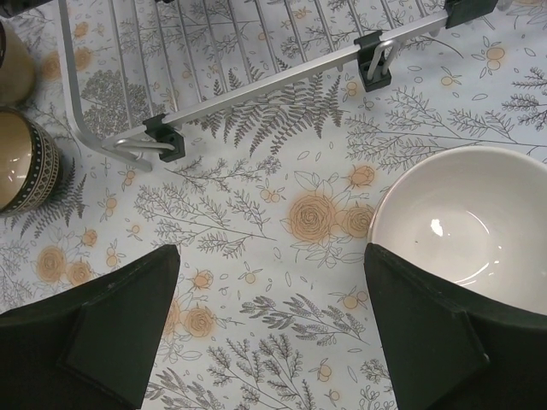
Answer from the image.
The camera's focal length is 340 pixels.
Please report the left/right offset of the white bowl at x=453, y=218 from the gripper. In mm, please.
right by 142 mm
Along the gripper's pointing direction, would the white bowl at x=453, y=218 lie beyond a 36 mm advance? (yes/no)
yes
